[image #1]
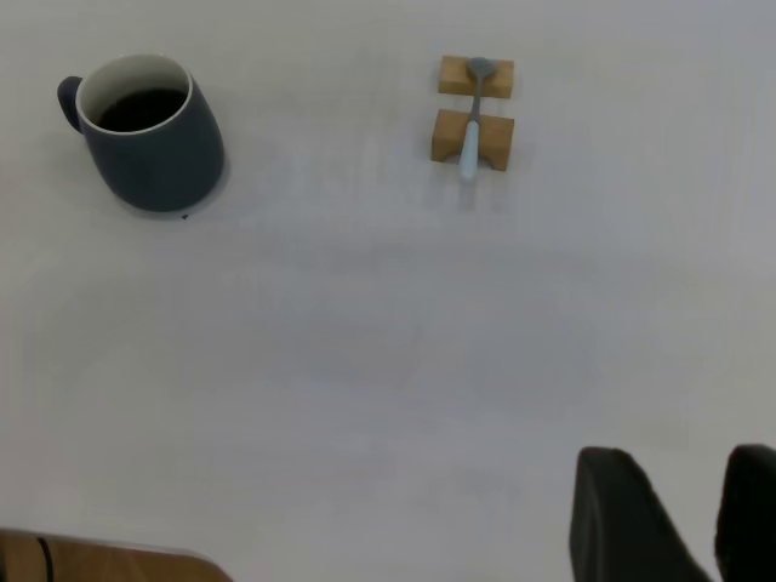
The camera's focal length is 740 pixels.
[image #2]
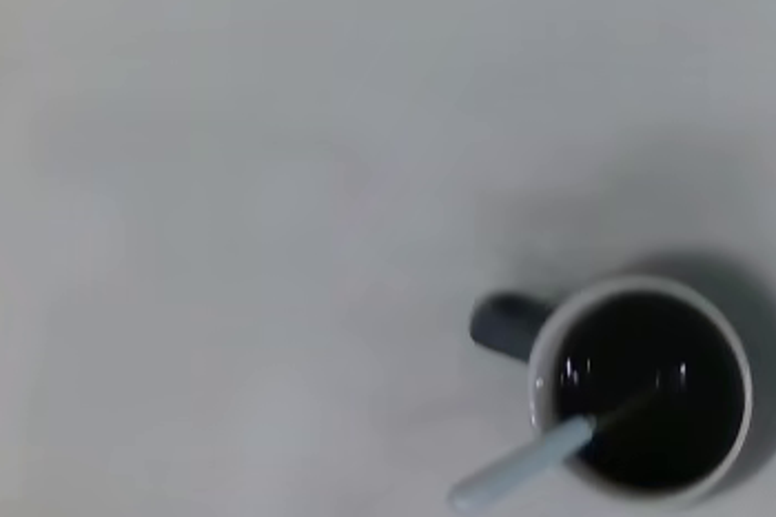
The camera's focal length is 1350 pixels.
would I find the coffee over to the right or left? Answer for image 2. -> right
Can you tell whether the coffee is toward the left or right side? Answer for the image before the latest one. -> left
